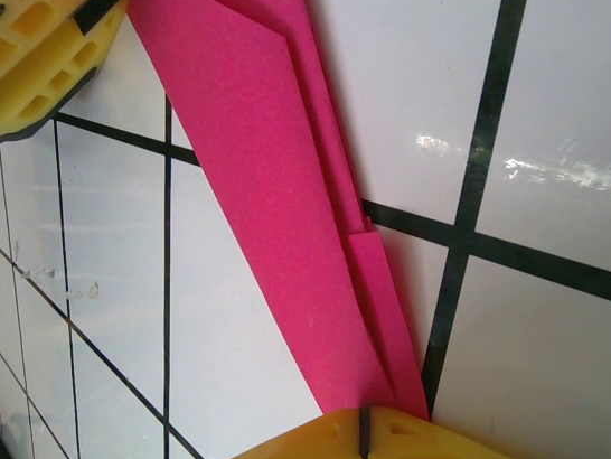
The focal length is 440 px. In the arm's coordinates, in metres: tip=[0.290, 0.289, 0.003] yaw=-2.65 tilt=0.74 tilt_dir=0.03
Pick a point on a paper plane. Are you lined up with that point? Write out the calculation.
Paper plane: at (268, 198)
Going straight down, the gripper lands at: (374, 427)
Error right in the image: about -0.025 m
Error up in the image: about 0.049 m
Image right, in the arm's axes = (cos(yaw), sin(yaw)) = (cos(-2.65), sin(-2.65)) = (-0.882, -0.472)
Image up, in the arm's axes = (-sin(yaw), cos(yaw)) = (0.472, -0.882)
Move = error right * image right + error up * image up = -0.025 * (-0.882, -0.472) + 0.049 * (0.472, -0.882) = (0.045, -0.031) m
Target = tip + move = (0.290, 0.289) + (0.045, -0.031) = (0.335, 0.258) m
Length of the move = sqrt(0.045^2 + (-0.031)^2) = 0.055 m
Lined up (within 0.02 m)? 0.055 >= 0.02, so no
